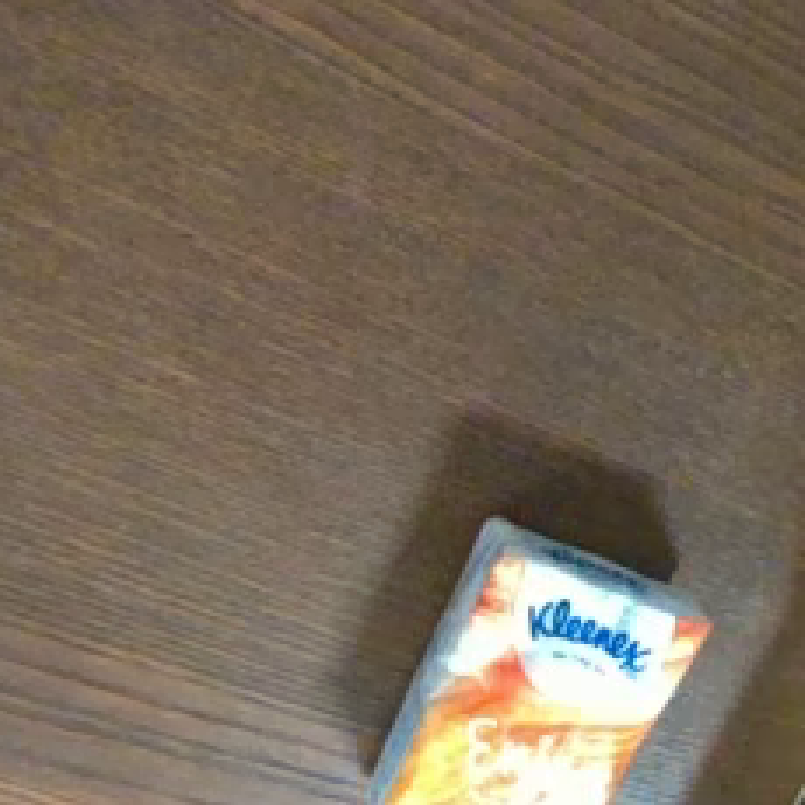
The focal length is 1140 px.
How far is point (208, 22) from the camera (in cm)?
24.1
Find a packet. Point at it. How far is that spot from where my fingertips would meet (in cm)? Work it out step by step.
Where the fingertips would meet: at (463, 753), depth ≈ 9.5 cm
Packet: at (565, 642), depth ≈ 23.9 cm
Forward = object depth - fingertip depth = 23.9 - 9.5 = 14.4 cm
Right of the fingertips ≈ 2.0 cm
Down from the fingertips ≈ 2.7 cm
Total distance = √(forward² + right² + down²) = √(14.4² + 2.0² + 2.7²) = 14.8 cm
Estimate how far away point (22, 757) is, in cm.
25.7
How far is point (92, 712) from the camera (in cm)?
25.8
